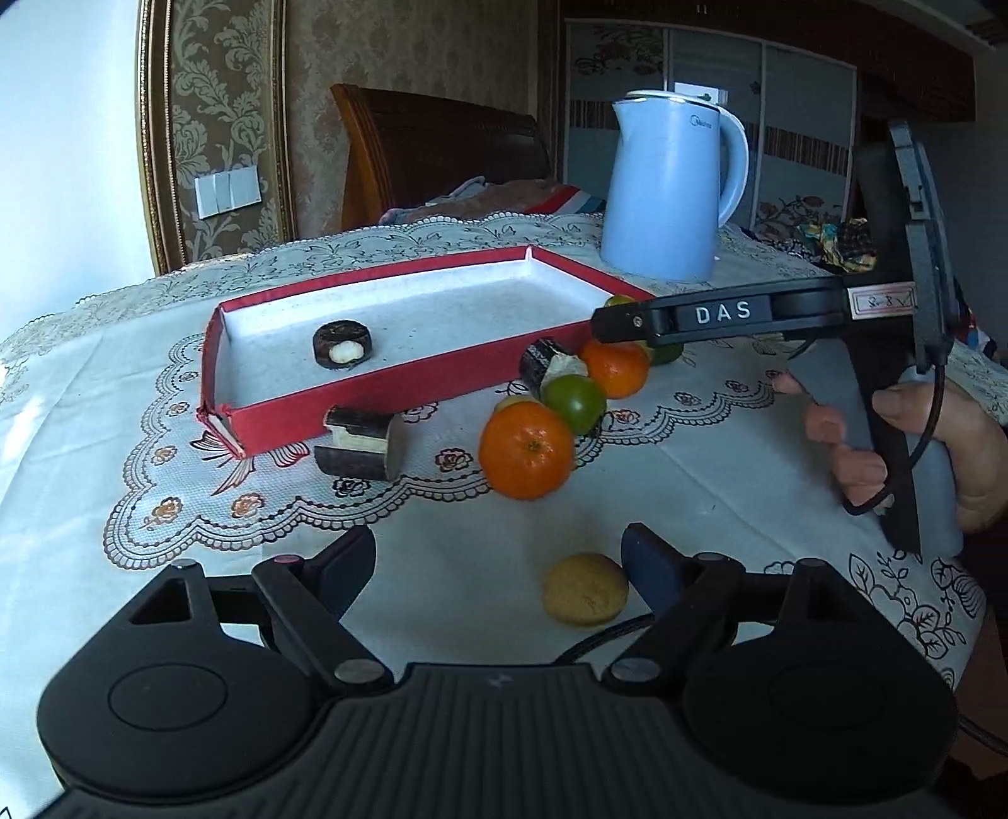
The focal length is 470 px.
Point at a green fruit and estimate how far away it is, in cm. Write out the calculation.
Location: (575, 401)
Edge pixels: (555, 377), (598, 422)
Span in pixels = √((598 - 555)² + (422 - 377)²) = 62 px
Physical span ≈ 3.3 cm
Depth = focal length × physical span / span in pixels = 470 × 3.3 / 62 = 25.0 cm
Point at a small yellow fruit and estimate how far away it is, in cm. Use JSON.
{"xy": [585, 589], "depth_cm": 15.2}
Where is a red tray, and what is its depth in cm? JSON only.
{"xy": [410, 384], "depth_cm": 25.8}
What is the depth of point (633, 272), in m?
0.534
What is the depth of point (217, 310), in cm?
32.8
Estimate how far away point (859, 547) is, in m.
0.174
